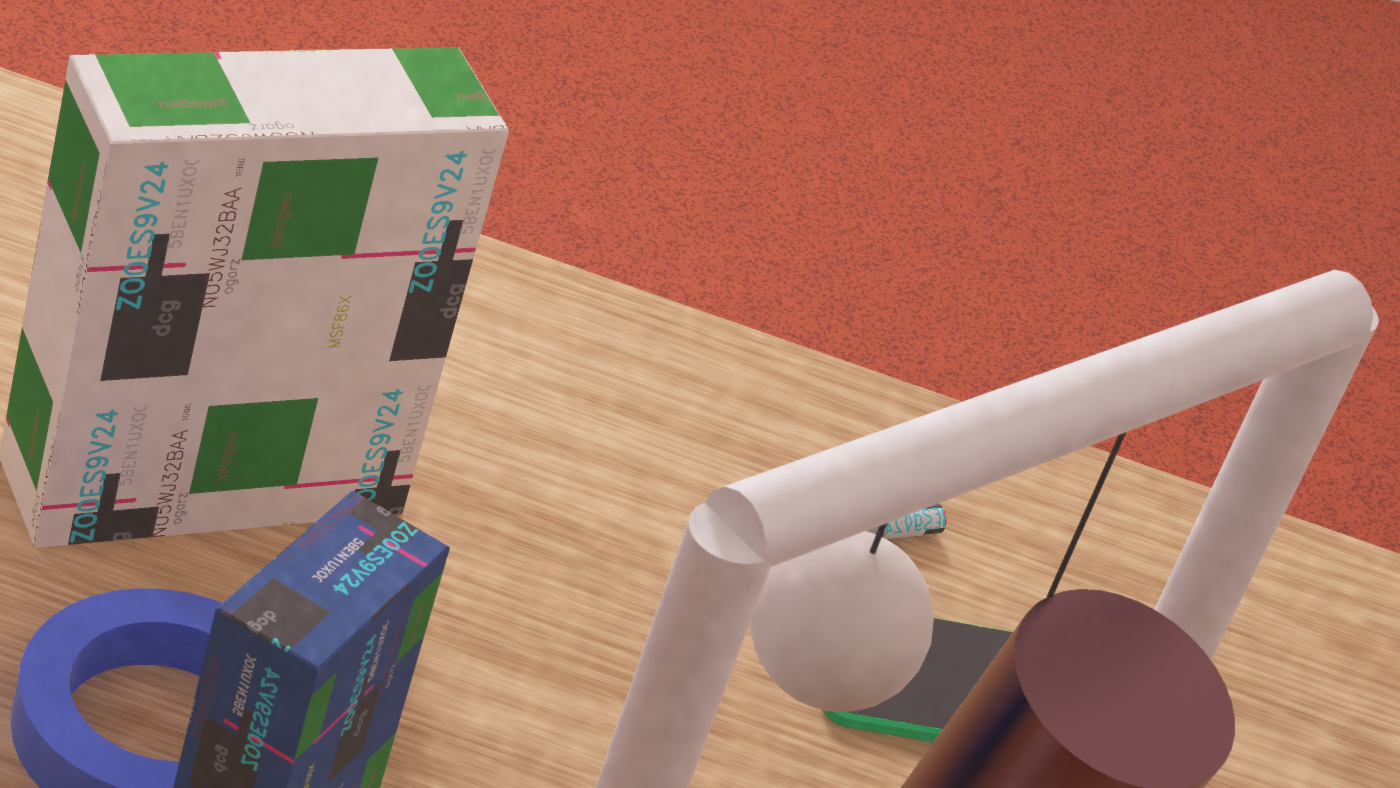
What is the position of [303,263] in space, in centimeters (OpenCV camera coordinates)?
(-15.8, -5.2, 130.6)

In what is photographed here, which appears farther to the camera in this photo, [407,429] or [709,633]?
[407,429]

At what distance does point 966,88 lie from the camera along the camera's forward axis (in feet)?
11.405

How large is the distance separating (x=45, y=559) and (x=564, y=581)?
0.223m

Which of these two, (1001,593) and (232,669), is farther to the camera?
(1001,593)

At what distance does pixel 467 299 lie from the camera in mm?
1560

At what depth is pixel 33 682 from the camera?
49.54 inches

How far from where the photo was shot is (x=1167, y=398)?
1.036 metres

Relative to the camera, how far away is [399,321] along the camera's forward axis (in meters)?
1.348

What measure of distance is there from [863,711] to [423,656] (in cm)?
18.9

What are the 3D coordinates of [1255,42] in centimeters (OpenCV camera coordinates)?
(63.1, -39.9, 372.3)

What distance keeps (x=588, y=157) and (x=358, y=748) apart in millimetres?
2050

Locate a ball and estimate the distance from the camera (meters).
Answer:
[844,624], 0.986 meters

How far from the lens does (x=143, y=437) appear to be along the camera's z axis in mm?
1333

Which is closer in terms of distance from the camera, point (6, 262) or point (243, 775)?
point (243, 775)

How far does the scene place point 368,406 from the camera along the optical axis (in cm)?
137.4

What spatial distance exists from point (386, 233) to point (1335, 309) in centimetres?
40.6

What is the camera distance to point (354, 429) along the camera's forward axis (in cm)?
138.0
